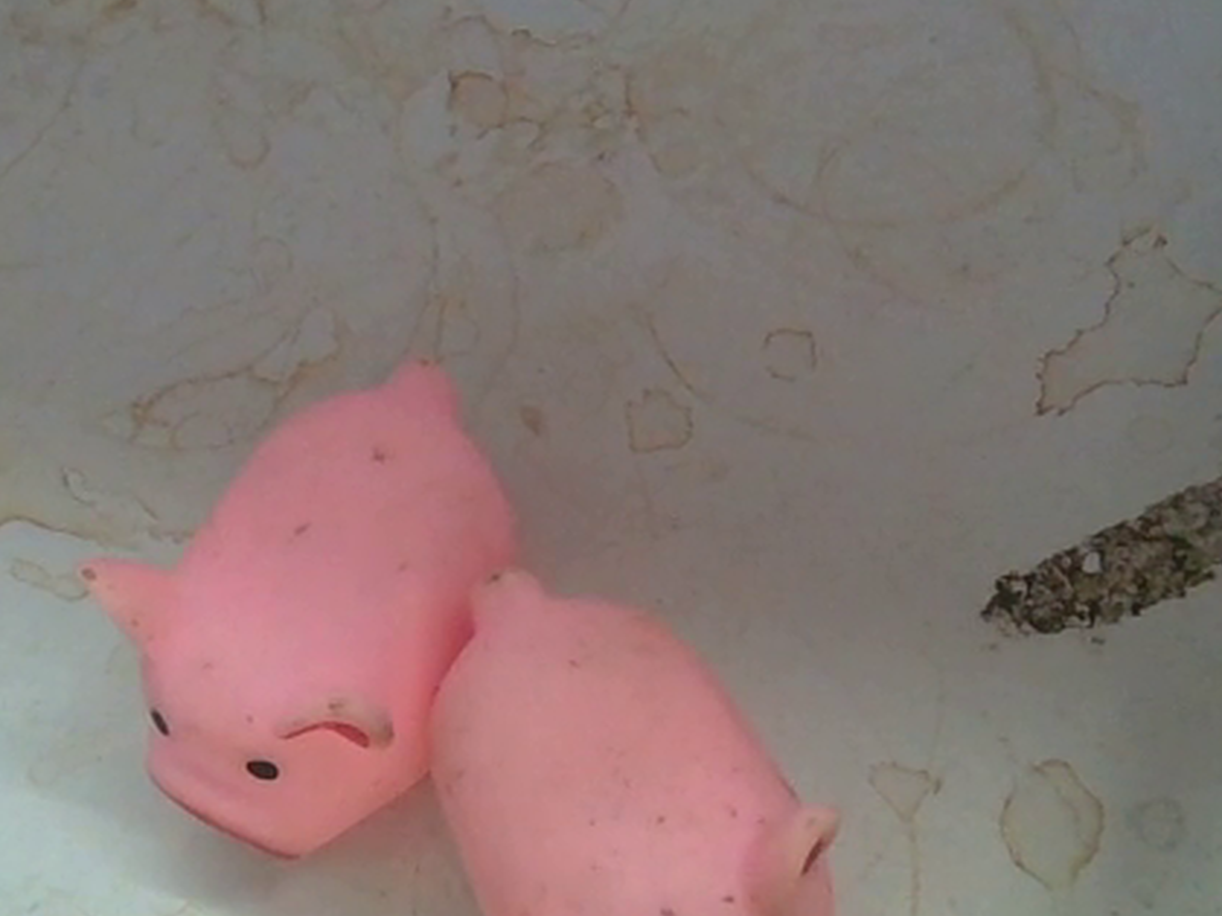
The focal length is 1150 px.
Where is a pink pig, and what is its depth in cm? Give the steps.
Position in the image: (298, 641)
Edges: (153, 731), (507, 501)
Span in the image = √((507 − 153)² + (731 − 501)²) = 422 px
True span ≈ 3.9 cm
Distance = focal length × true span / span in the image = 1150 × 3.9 / 422 = 10.6 cm
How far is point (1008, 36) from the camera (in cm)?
14.5
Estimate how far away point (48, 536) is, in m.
0.139
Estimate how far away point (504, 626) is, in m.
0.101
